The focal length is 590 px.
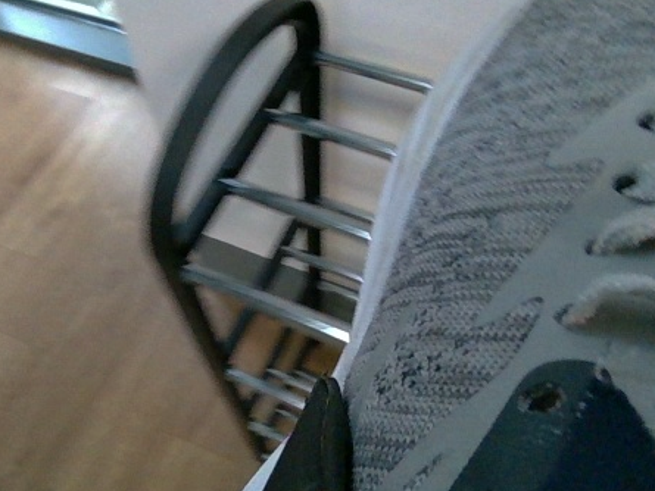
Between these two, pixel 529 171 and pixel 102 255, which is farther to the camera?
pixel 102 255

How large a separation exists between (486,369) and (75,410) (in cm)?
84.5

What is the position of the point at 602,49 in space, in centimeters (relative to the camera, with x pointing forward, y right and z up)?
(11.7, 5.3, 3.8)

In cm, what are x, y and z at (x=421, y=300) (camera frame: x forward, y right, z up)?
(9.5, 1.5, -0.9)

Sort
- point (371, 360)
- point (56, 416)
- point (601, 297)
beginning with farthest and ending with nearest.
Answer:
point (56, 416), point (371, 360), point (601, 297)

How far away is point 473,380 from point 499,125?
58mm

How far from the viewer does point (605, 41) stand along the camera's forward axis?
0.388 ft

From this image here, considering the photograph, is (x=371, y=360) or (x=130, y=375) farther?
(x=130, y=375)

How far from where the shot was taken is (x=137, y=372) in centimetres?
83.5

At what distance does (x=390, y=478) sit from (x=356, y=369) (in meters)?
0.025

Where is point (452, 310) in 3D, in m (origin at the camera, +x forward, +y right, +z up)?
(0.089, 0.019, -0.010)

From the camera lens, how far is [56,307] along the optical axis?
0.891 meters

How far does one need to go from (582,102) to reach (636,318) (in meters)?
0.052

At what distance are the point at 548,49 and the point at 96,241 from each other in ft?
3.086

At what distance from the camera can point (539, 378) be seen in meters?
0.070

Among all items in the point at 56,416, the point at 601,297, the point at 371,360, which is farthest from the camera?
the point at 56,416

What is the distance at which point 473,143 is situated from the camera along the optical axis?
118mm

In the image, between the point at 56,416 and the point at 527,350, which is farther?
the point at 56,416

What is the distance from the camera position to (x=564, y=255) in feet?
0.278

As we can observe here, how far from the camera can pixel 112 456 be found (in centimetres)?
77.0

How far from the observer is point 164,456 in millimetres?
772

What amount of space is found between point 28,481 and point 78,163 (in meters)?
0.555

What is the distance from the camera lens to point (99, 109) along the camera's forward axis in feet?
3.683
